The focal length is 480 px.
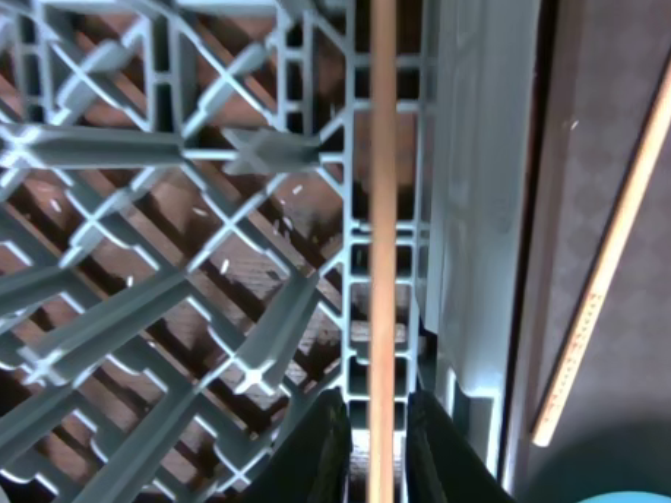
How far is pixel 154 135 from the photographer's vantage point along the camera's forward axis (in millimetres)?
169

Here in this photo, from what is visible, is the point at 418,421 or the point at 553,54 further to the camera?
the point at 553,54

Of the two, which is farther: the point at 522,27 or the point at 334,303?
the point at 334,303

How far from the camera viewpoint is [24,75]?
0.604 ft

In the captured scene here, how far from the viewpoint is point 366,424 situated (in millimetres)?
200

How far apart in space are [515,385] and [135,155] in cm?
17.5

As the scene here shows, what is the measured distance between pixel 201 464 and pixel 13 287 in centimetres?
11.0

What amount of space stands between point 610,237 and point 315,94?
13.0cm

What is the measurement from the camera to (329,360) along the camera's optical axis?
0.673ft

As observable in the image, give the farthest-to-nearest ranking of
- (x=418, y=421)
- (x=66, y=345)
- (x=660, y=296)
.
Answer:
1. (x=660, y=296)
2. (x=66, y=345)
3. (x=418, y=421)

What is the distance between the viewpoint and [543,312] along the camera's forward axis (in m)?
0.195

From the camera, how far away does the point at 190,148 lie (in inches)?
7.24

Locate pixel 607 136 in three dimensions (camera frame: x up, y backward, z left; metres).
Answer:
(0.045, -0.178, -0.107)

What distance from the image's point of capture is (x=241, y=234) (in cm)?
18.1

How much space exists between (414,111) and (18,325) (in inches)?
7.39

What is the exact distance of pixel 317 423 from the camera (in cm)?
7.8

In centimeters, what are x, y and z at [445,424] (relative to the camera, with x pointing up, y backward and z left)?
(-2.8, -7.5, -1.8)

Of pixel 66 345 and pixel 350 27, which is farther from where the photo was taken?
pixel 350 27

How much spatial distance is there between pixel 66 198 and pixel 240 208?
8.0 cm

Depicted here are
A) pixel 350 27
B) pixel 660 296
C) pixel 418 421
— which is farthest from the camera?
pixel 660 296

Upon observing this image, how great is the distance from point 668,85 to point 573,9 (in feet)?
0.153

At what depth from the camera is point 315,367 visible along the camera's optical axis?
0.679 feet

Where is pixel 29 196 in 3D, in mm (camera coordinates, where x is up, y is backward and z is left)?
(23, -204, 126)
